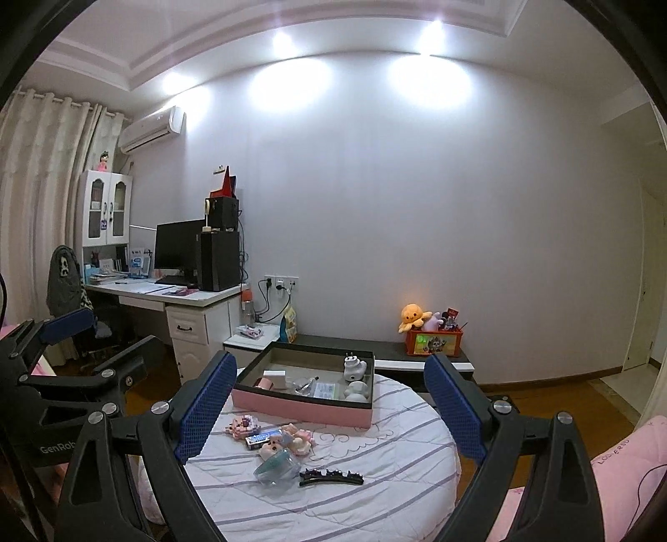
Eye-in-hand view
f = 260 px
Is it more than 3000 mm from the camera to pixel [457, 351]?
no

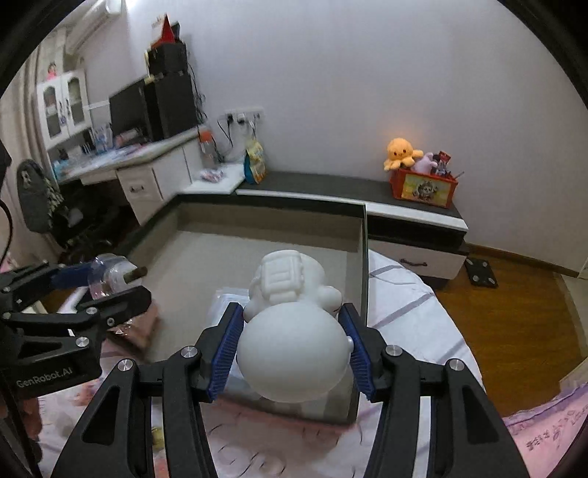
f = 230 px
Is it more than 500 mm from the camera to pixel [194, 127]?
yes

